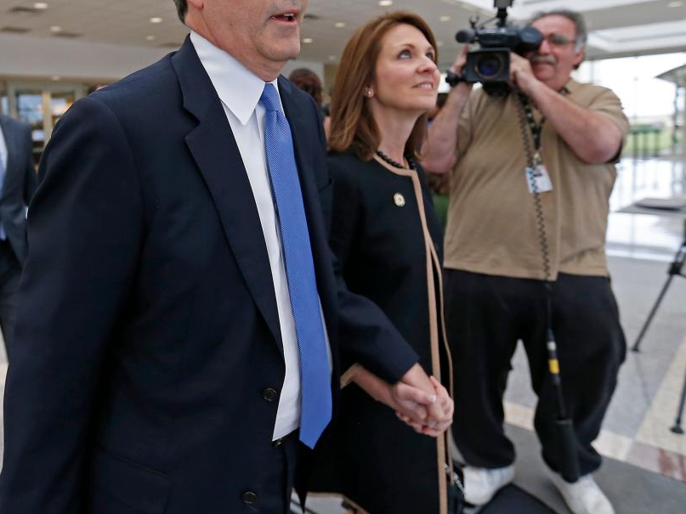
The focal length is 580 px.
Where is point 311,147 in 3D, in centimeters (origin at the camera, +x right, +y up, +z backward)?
(-6, 22, -112)

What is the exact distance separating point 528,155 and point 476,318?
568 millimetres

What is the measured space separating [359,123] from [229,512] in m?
0.90

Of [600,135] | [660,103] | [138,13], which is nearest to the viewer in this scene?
[660,103]

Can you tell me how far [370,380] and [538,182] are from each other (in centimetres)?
98

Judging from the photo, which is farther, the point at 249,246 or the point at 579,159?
the point at 579,159

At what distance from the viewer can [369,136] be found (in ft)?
4.57

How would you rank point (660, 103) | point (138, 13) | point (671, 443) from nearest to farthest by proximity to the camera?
1. point (660, 103)
2. point (671, 443)
3. point (138, 13)

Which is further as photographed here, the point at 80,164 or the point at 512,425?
the point at 512,425

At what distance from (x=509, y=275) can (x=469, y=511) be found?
2.82 feet

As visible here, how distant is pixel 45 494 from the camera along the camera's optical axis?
0.81 meters

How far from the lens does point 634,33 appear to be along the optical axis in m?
1.38

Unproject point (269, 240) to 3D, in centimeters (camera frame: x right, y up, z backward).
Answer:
(-12, 3, -93)

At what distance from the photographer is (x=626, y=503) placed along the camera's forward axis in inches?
83.9

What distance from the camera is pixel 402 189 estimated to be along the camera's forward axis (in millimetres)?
1377

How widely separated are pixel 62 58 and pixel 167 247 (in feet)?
48.3

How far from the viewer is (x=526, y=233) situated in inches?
74.5

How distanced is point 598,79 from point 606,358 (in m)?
0.91

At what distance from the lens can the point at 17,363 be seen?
78cm

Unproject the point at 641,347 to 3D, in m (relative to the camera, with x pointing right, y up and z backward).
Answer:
(1.78, -0.53, -3.60)

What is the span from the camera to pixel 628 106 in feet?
5.00

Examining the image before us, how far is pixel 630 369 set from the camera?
328 cm
